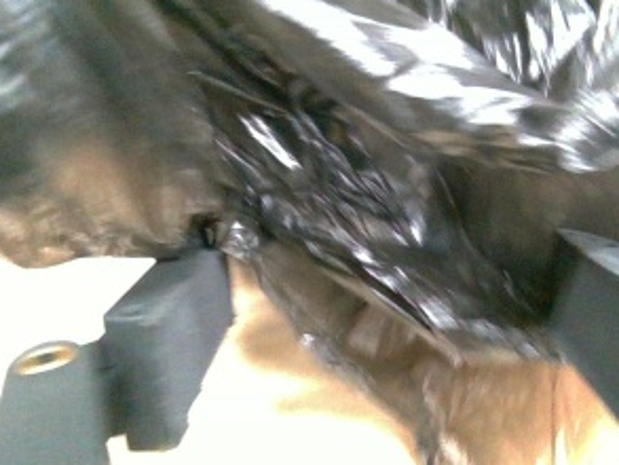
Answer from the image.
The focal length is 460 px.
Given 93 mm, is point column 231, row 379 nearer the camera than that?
no
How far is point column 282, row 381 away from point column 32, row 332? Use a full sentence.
Going straight from point column 282, row 381 to point column 32, row 332 covers 94 mm.
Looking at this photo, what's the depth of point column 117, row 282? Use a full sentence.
The photo places point column 117, row 282 at a depth of 190 mm.
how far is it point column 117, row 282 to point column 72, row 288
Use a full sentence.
Between point column 117, row 282 and point column 72, row 288, the distance is 16 mm.
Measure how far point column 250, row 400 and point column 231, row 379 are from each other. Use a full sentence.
The vector from point column 250, row 400 to point column 231, row 379 has a length of 11 mm.
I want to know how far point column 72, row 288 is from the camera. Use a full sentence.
Relative to the camera, point column 72, row 288 sits at a depth of 188 mm.
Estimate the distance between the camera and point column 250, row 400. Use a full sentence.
The photo places point column 250, row 400 at a depth of 178 mm.
